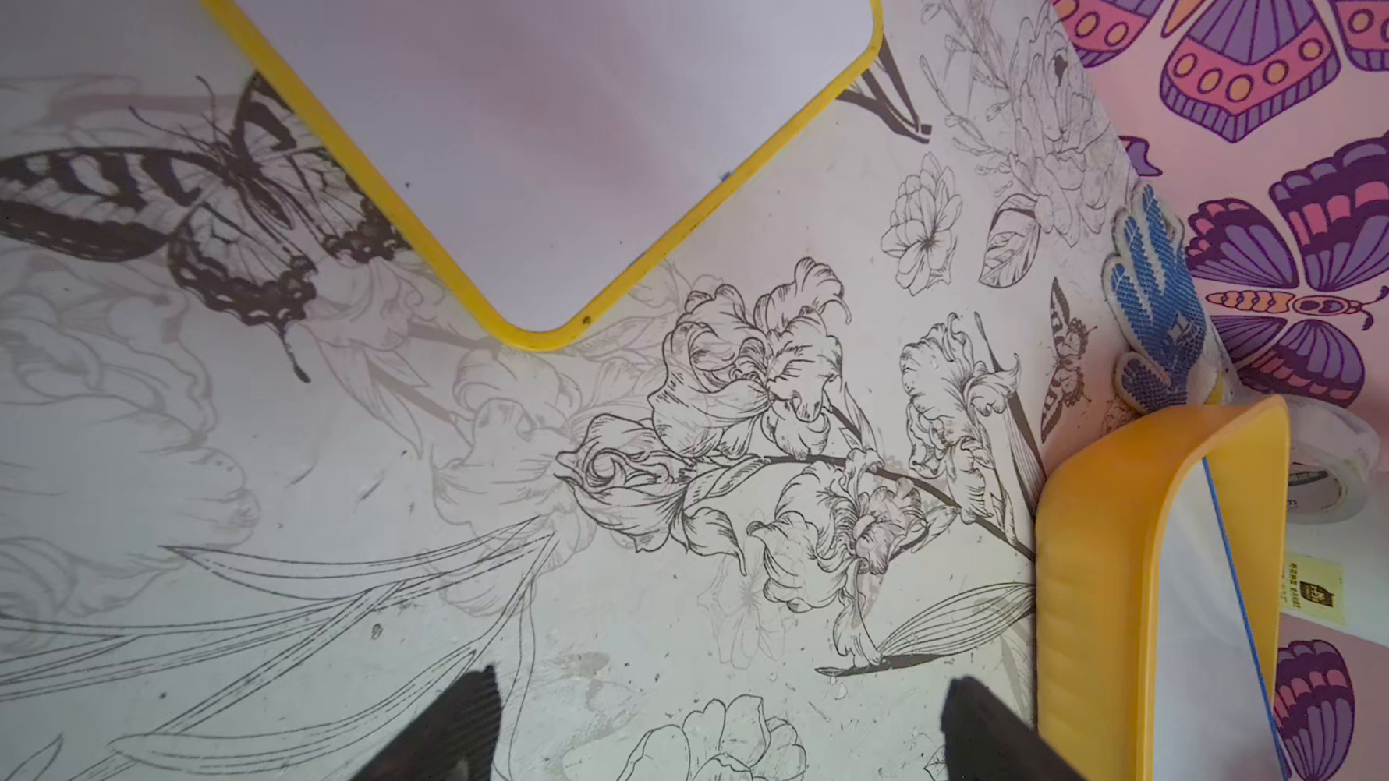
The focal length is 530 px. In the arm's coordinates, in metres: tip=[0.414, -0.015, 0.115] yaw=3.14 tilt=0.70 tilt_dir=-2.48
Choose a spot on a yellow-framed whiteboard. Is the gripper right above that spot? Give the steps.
Yellow-framed whiteboard: pixel (550, 113)
Going straight down, the gripper lands at: (562, 552)
Error right in the image ≈ -0.001 m
Error up in the image ≈ 0.134 m
Image right, in the arm's axes = (cos(yaw), sin(yaw)) = (cos(3.14), sin(3.14)) = (-1.000, 0.002)
Image up, in the arm's axes = (-sin(yaw), cos(yaw)) = (-0.002, -1.000)
Move = error right · image right + error up · image up = -0.001 · (-1.000, 0.002) + 0.134 · (-0.002, -1.000) = (0.001, -0.134) m
New position = tip + move = (0.414, -0.015) + (0.001, -0.134) = (0.415, -0.149) m
Distance to move = √(0.001² + (-0.134)²) = 0.134 m
Lined up (within 0.02 m)? 0.134 ≥ 0.02, so no
